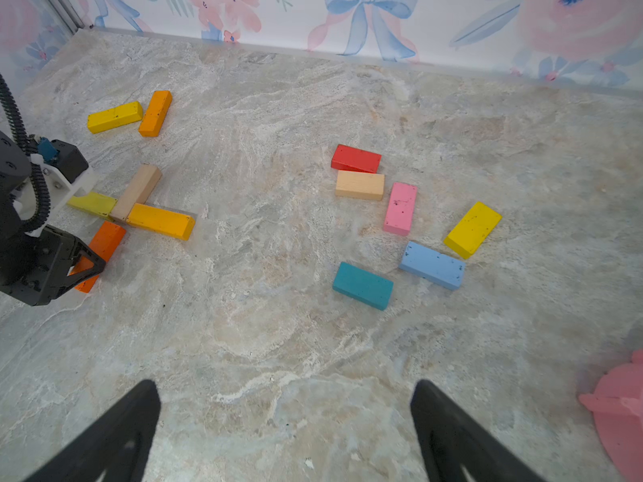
Input: depth from camera for the orange block seen at (x=156, y=113)
(Unit: inches) Round it.
Output: 16
Input: Next, the distance between the point at (x=259, y=45) and the orange block seen at (x=156, y=113). (Unit: inches) Round it.
Output: 9
Input: Does the camera see the point at (x=10, y=267) from a shorter distance than the point at (x=567, y=458)?
Output: Yes.
Input: Which has the larger distance to the camera, the point at (x=100, y=110) or the point at (x=500, y=219)?
Output: point at (x=100, y=110)
Input: Depth comparison between the point at (x=148, y=250) and the point at (x=259, y=45): which is farther?
Output: point at (x=259, y=45)
Input: What's the range from the camera to the point at (x=284, y=306)? (Unit: inches) Round it.
Output: 12
